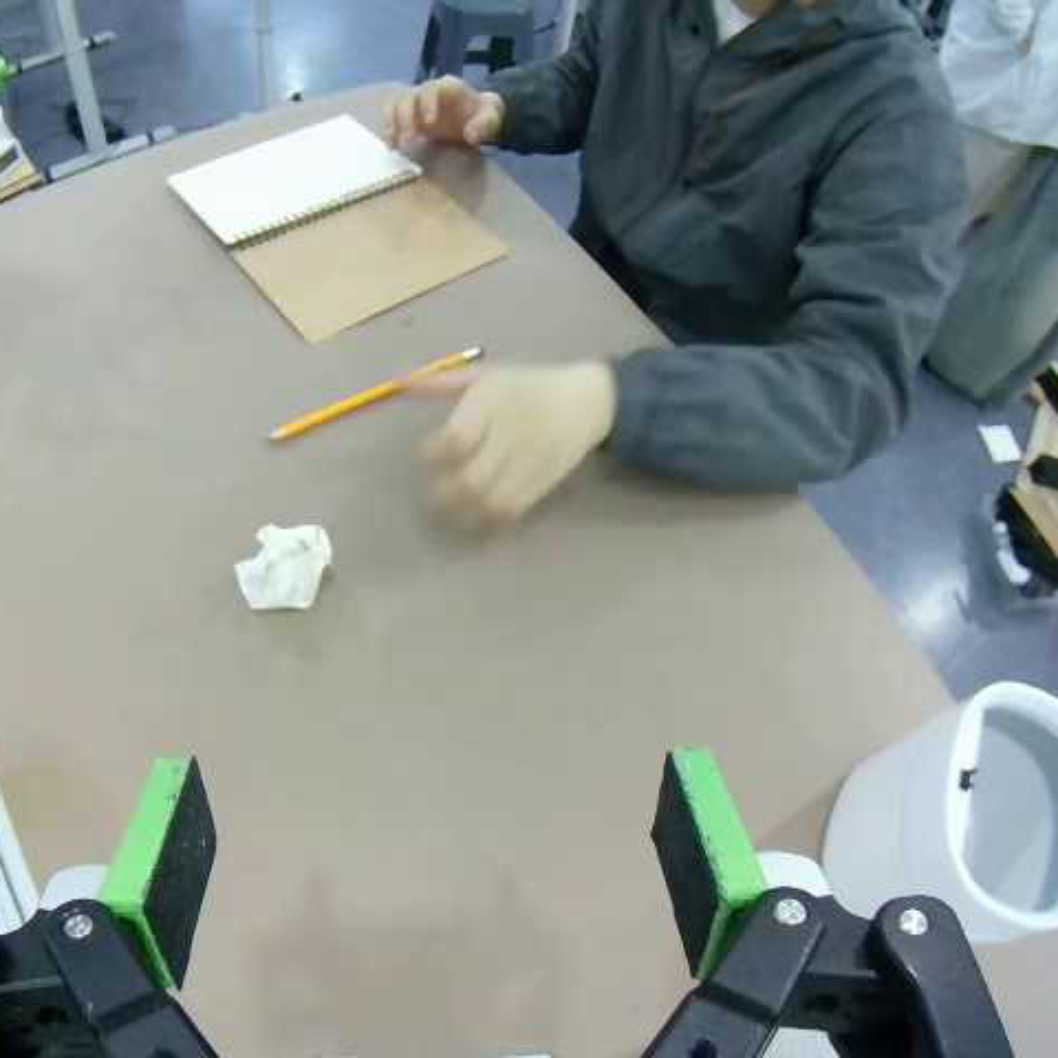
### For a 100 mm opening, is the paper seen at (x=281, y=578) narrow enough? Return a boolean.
True

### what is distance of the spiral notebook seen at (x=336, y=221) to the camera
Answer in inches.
26.9 in or so.

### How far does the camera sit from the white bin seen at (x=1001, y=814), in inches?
Close to 15.7 in.

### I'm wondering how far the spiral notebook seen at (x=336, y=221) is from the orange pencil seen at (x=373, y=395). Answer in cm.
Estimated: 21.7 cm.

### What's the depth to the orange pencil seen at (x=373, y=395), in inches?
About 22.9 in.

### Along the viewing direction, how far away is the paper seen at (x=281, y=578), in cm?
Roughly 50.4 cm from the viewpoint.

